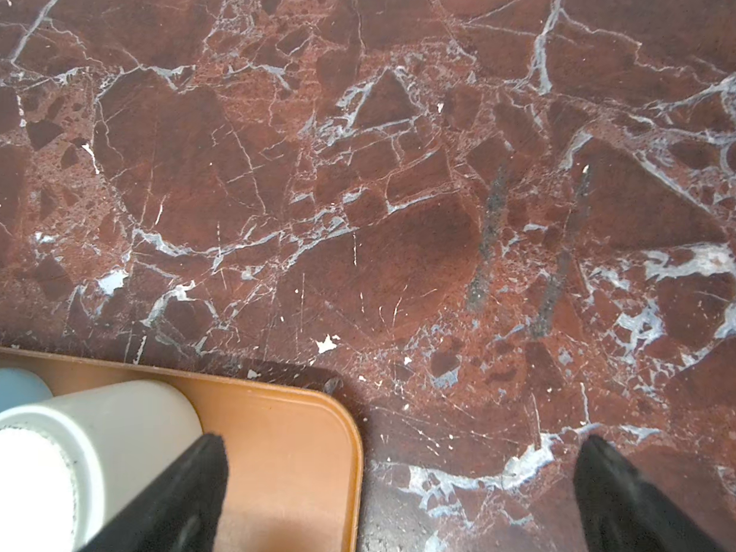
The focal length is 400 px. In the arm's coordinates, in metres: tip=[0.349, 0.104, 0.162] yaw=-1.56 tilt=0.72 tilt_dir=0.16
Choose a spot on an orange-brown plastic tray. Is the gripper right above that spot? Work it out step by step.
Orange-brown plastic tray: at (288, 522)
Spot straight below the gripper: (422, 379)
Offset right in the image ≈ -0.078 m
Offset up in the image ≈ -0.073 m
Image right, in the arm's axes = (cos(yaw), sin(yaw)) = (cos(-1.56), sin(-1.56)) = (0.011, -1.000)
Image up, in the arm's axes = (-sin(yaw), cos(yaw)) = (1.000, 0.011)
Move = offset right × image right + offset up × image up = -0.078 × (0.011, -1.000) + (-0.073) × (1.000, 0.011) = (-0.074, 0.077) m
Goal = tip + move = (0.349, 0.104) + (-0.074, 0.077) = (0.275, 0.181) m
Distance to move = √((-0.074)² + 0.077²) = 0.107 m
Lined up (within 0.02 m)? 0.107 ≥ 0.02, so no
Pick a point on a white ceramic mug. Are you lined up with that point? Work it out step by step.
White ceramic mug: at (55, 465)
Spot straight below the gripper: (422, 379)
Offset right in the image ≈ -0.151 m
Offset up in the image ≈ -0.025 m
Image right, in the arm's axes = (cos(yaw), sin(yaw)) = (cos(-1.56), sin(-1.56)) = (0.011, -1.000)
Image up, in the arm's axes = (-sin(yaw), cos(yaw)) = (1.000, 0.011)
Move = offset right × image right + offset up × image up = -0.151 × (0.011, -1.000) + (-0.025) × (1.000, 0.011) = (-0.027, 0.151) m
Goal = tip + move = (0.349, 0.104) + (-0.027, 0.151) = (0.322, 0.255) m
Distance to move = √((-0.027)² + 0.151²) = 0.153 m
Lined up (within 0.02 m)? 0.153 ≥ 0.02, so no
